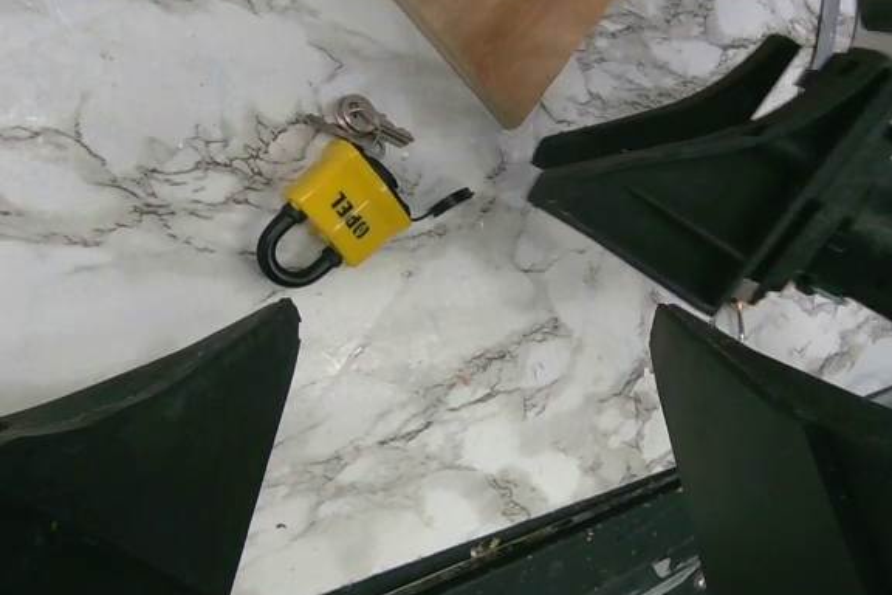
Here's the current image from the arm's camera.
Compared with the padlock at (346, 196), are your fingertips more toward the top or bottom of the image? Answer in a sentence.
The fingertips are closer to the bottom edge than the padlock at (346, 196).

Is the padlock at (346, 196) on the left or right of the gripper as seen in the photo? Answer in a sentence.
Relative to the end effector, the padlock at (346, 196) falls on the left.

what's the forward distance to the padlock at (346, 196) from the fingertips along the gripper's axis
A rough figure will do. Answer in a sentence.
The axial distance from the jaws to the padlock at (346, 196) is 0.10 metres.

